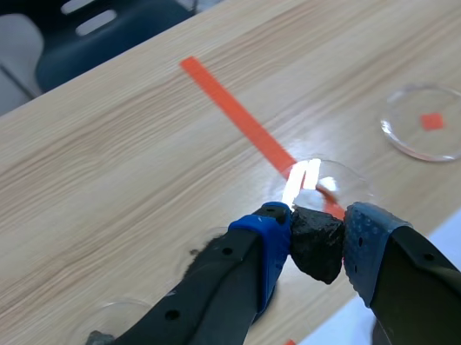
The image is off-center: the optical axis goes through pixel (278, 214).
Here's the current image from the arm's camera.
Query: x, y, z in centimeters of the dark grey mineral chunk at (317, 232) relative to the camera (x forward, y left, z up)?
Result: (13.7, -1.5, -0.7)
